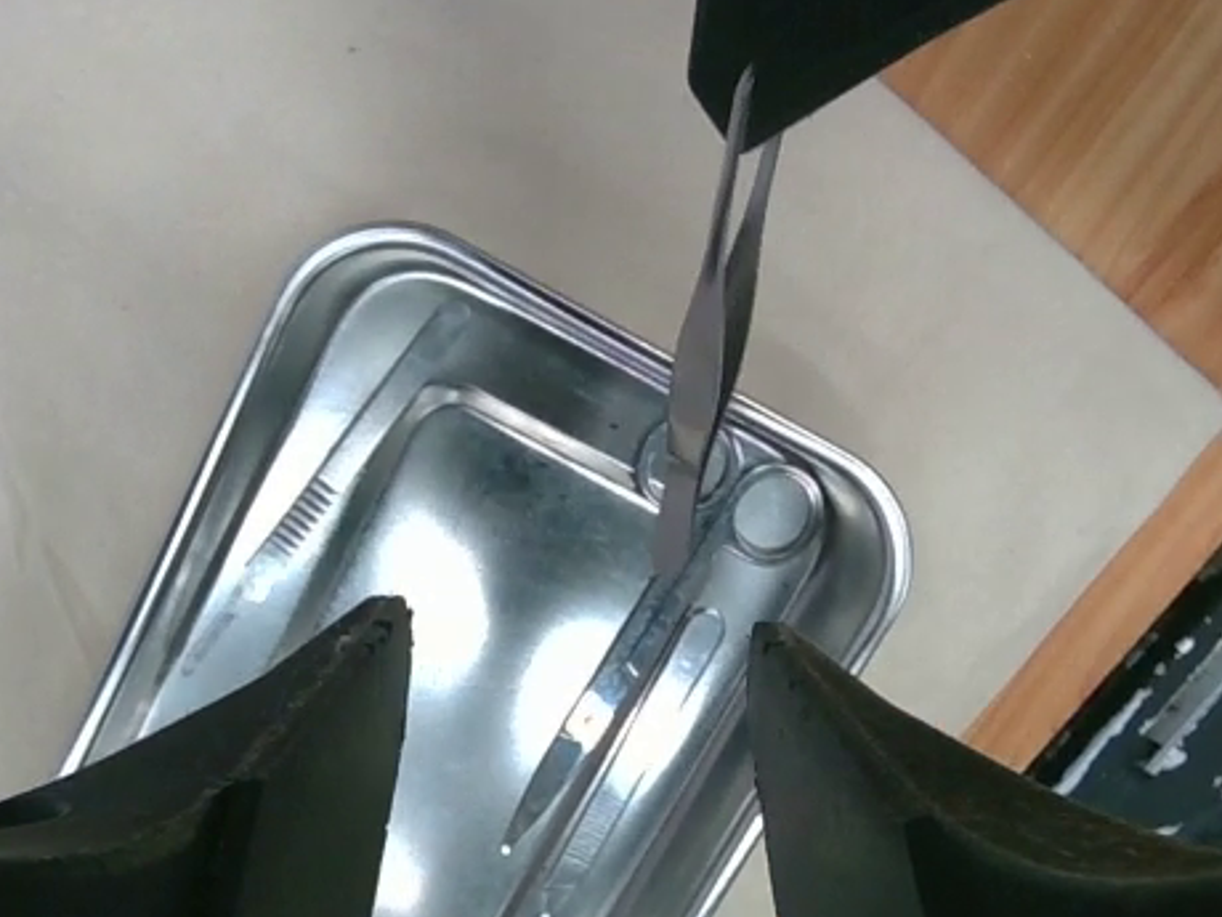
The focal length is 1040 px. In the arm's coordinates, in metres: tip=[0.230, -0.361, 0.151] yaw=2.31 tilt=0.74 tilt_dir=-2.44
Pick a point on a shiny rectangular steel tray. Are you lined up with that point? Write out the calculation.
Shiny rectangular steel tray: pixel (436, 439)
Going straight down, the gripper lands at: (568, 506)
Gap right in the image ≈ -0.035 m
Gap up in the image ≈ 0.018 m
Image right, in the arm's axes = (cos(yaw), sin(yaw)) = (cos(2.31), sin(2.31)) = (-0.674, 0.739)
Image up, in the arm's axes = (-sin(yaw), cos(yaw)) = (-0.739, -0.674)
Move = gap right × image right + gap up × image up = -0.035 × (-0.674, 0.739) + 0.018 × (-0.739, -0.674) = (0.010, -0.038) m
Target = tip + move = (0.230, -0.361) + (0.010, -0.038) = (0.240, -0.399) m
Distance to move = √(0.010² + (-0.038)²) = 0.039 m
Lined up (within 0.02 m)? 0.039 ≥ 0.02, so no
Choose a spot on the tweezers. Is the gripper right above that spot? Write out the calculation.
Tweezers: pixel (718, 314)
Going straight down, the gripper lands at: (568, 506)
Gap right in the image ≈ 0.020 m
Gap up in the image ≈ 0.046 m
Image right, in the arm's axes = (cos(yaw), sin(yaw)) = (cos(2.31), sin(2.31)) = (-0.674, 0.739)
Image up, in the arm's axes = (-sin(yaw), cos(yaw)) = (-0.739, -0.674)
Move = gap right × image right + gap up × image up = 0.020 × (-0.674, 0.739) + 0.046 × (-0.739, -0.674) = (-0.047, -0.016) m
Target = tip + move = (0.230, -0.361) + (-0.047, -0.016) = (0.183, -0.377) m
Distance to move = √((-0.047)² + (-0.016)²) = 0.050 m
Lined up (within 0.02 m)? 0.050 ≥ 0.02, so no
